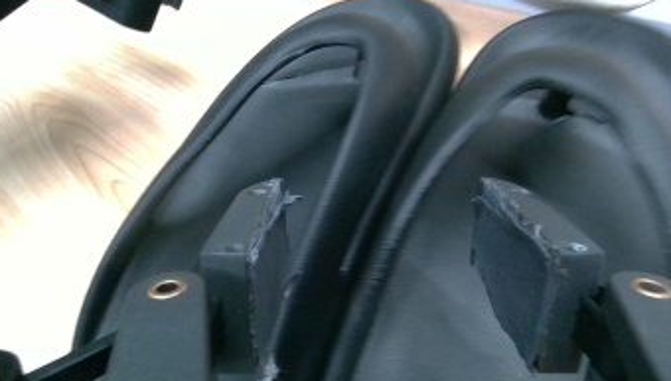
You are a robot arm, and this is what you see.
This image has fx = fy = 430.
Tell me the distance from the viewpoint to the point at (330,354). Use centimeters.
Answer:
13.8 cm
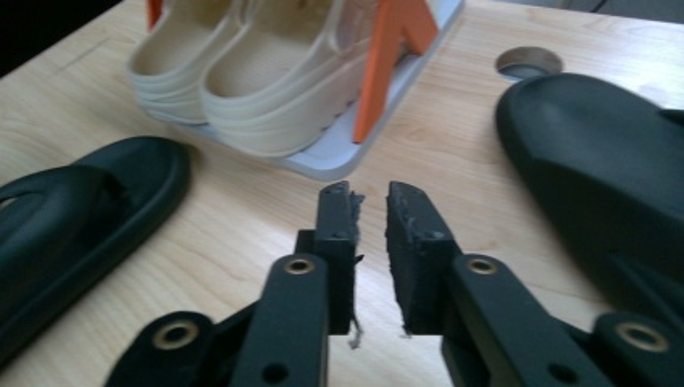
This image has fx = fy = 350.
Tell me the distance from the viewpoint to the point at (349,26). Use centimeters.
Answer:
23.5 cm
